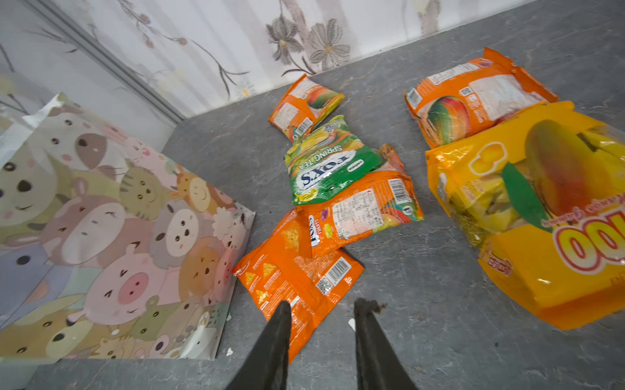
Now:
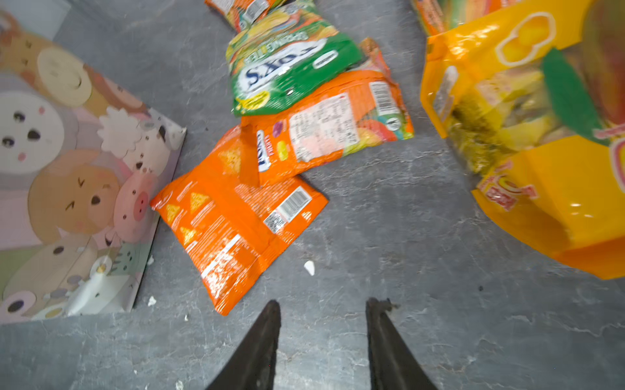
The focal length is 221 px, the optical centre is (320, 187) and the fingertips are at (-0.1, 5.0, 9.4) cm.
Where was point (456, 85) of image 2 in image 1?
[447, 186]
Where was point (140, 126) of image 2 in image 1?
[231, 216]
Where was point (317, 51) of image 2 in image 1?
[350, 160]
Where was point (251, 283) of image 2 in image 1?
[307, 337]
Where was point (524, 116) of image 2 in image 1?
[496, 208]
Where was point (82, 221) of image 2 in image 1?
[200, 285]
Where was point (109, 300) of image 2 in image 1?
[203, 348]
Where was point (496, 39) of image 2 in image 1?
[467, 158]
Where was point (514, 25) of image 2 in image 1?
[478, 149]
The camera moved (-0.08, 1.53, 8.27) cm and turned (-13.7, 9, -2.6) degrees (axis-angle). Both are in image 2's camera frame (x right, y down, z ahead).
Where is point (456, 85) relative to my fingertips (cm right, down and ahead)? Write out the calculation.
Same point in image 1: (447, 186)
Lens distortion: small, but non-square pixels can throw off triangulation
Depth by eye ≈ 15.5 cm
Right of the camera ≈ 9.5 cm
Down from the camera ≈ -6.7 cm
From the fingertips = (right, down, depth) − fingertips = (9.5, -6.7, 15.5) − (-0.1, 5.0, 9.4) = (9.6, -11.7, 6.1) cm
Between the fingers? no
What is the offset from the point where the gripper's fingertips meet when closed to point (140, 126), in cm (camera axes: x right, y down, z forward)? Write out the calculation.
Same point in image 1: (231, 216)
Lens distortion: small
With the camera's turn undone = (231, 216) rotated by (13.7, -9, 2.6) degrees = (187, 158)
Shift in x = 187 − 140 = 47 px
Pixels from centre = 187 − 320 = -133 px
Depth = (focal length × move right − pixels from centre × move ahead) ÷ shift = (221 × (-0.08) − (-133) × 8.27) ÷ 47 = (-17.68 − (-1099.91)) ÷ 47 = 1082.23 ÷ 47 = 23.0 cm
Right of the camera ≈ -18.9 cm
Down from the camera ≈ -5.9 cm
From the fingertips = (right, down, depth) − fingertips = (-18.9, -5.9, 23.0) − (-0.1, 5.0, 9.4) = (-18.8, -10.9, 13.6) cm
Between the fingers? no
